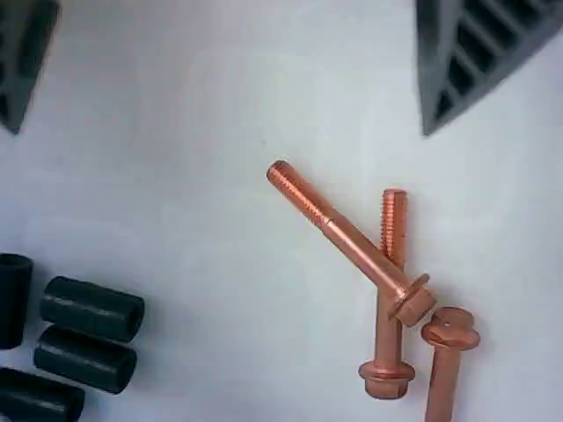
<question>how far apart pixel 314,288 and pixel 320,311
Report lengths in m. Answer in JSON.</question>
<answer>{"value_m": 0.013}</answer>
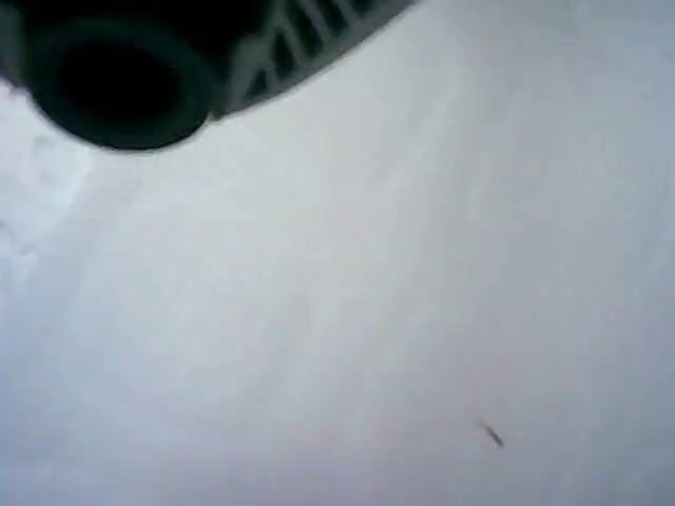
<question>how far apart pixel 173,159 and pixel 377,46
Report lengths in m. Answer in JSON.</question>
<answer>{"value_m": 0.119}</answer>
